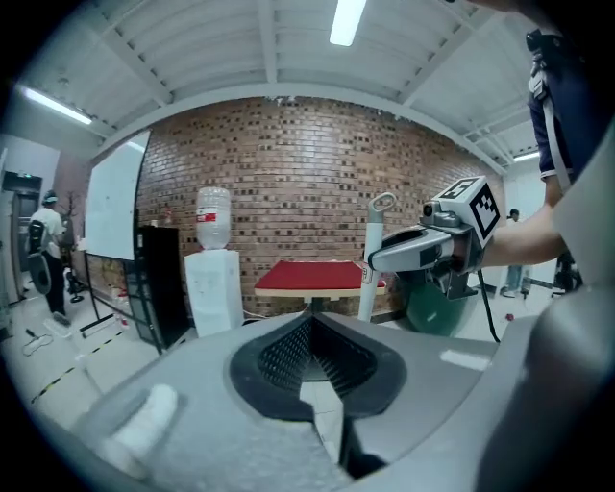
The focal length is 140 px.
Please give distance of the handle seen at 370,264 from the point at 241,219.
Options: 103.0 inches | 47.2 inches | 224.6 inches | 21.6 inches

47.2 inches

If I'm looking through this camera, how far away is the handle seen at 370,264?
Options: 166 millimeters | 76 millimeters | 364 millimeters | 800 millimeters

166 millimeters

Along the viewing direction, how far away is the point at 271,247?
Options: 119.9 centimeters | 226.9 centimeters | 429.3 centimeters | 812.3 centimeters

119.9 centimeters

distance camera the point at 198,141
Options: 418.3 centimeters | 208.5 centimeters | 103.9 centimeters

103.9 centimeters

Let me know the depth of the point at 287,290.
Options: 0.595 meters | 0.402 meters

0.595 meters

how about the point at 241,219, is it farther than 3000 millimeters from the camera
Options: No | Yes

No

